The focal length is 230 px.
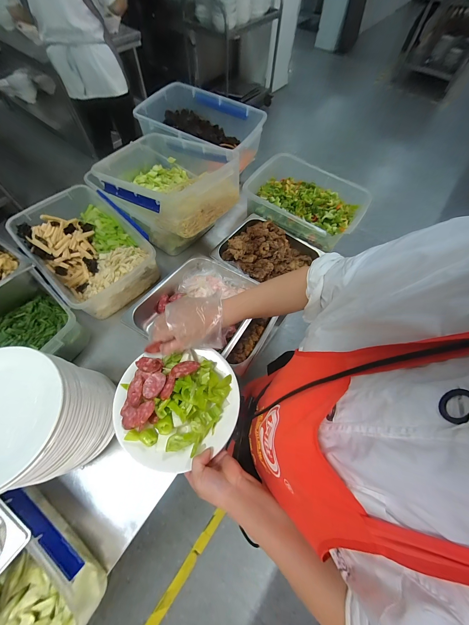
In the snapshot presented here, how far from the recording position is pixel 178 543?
136.2 centimetres

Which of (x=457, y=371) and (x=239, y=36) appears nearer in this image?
(x=457, y=371)

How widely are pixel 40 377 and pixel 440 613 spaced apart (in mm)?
559

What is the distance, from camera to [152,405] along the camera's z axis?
1.344 feet

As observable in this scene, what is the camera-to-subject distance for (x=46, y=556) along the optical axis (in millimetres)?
431

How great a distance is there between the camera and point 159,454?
41.0 cm

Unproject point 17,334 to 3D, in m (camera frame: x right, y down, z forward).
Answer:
(-0.579, 0.057, 0.624)

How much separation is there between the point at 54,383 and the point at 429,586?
1.718 feet

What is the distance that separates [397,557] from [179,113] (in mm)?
1364

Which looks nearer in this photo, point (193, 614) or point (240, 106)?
point (240, 106)

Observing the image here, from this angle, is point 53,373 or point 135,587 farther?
point 135,587

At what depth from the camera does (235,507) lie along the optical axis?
35.4 centimetres

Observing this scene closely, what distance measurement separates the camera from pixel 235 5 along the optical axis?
1.506 metres

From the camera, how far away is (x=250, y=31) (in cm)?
172.1

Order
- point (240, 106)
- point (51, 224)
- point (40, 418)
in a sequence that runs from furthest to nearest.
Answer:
1. point (240, 106)
2. point (51, 224)
3. point (40, 418)

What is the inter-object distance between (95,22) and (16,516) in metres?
2.033

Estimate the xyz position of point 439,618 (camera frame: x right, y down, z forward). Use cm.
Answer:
(12.8, 19.1, 14.6)

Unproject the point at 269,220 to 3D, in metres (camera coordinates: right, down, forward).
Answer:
(0.134, -0.356, 0.901)

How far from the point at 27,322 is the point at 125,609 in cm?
172.7

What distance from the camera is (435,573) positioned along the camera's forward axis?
0.508ft

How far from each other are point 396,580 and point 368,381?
0.478 feet

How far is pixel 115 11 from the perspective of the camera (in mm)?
1311

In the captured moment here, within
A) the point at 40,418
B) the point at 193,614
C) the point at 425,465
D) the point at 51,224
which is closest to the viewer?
the point at 425,465
